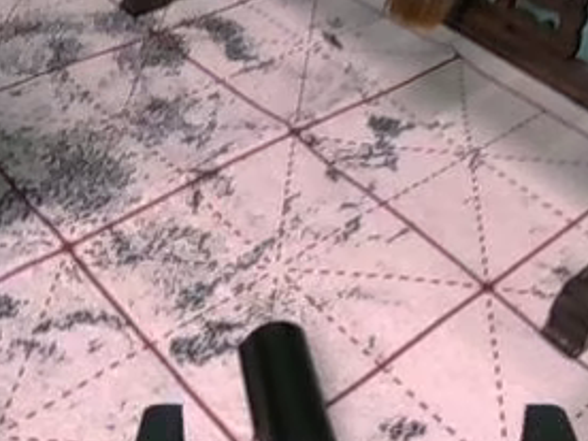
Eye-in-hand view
How far back from the lens is the surface at column 488, row 303 in centimeters? Answer: 28.1 cm
Out of the surface at column 282, row 69 and the surface at column 15, row 220, which one is the farther away? Answer: the surface at column 282, row 69
Along the camera's viewing axis, how much farther is the surface at column 209, row 60 than the surface at column 173, row 410 in centimeters? Answer: 21.8 cm
Which one is closer to the lens, the surface at column 137, row 205 or the surface at column 231, row 18, in this image? Answer: the surface at column 137, row 205
